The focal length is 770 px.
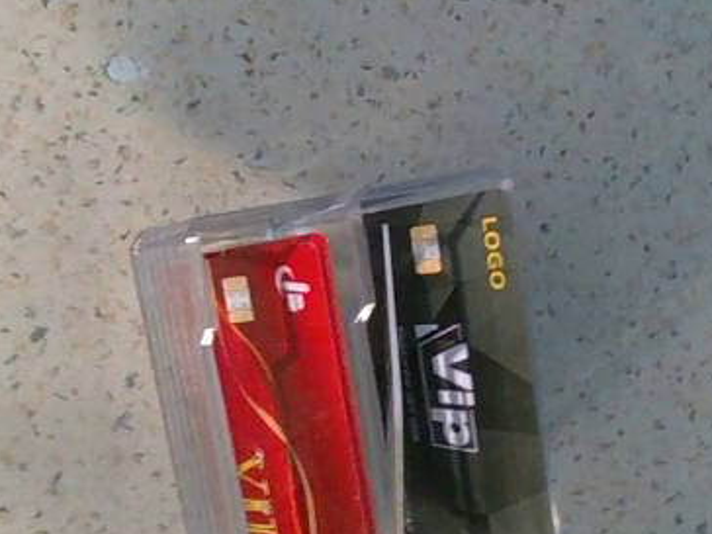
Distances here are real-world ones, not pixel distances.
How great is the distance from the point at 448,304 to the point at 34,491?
12.3 cm

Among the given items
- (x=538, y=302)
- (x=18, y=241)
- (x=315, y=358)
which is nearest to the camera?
(x=315, y=358)

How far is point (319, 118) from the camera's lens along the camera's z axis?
0.707ft

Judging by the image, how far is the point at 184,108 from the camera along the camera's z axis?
0.21 m

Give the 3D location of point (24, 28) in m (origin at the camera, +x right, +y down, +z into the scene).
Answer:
(-0.084, -0.060, 0.204)

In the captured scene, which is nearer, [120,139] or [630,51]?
[120,139]

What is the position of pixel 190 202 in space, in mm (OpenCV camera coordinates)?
(-44, -17, 210)

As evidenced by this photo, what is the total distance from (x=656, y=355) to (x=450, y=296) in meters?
0.10

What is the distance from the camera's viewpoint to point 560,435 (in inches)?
8.92

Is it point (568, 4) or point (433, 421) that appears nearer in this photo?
point (433, 421)

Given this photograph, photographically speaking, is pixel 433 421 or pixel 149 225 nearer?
pixel 433 421

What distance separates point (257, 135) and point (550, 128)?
0.09 m

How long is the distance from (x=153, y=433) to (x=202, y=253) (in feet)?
0.17

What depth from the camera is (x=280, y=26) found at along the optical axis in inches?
8.42

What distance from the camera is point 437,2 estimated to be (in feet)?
0.72

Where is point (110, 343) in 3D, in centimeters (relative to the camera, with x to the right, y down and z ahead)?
(-6.5, 2.1, 20.7)

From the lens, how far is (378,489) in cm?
16.2

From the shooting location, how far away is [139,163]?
0.683 feet

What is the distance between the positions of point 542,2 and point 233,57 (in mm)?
90

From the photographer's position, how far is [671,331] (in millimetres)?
232

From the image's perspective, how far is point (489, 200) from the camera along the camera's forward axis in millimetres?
158

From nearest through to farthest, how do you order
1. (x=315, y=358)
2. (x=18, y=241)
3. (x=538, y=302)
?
(x=315, y=358), (x=18, y=241), (x=538, y=302)

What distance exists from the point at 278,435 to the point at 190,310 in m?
0.05
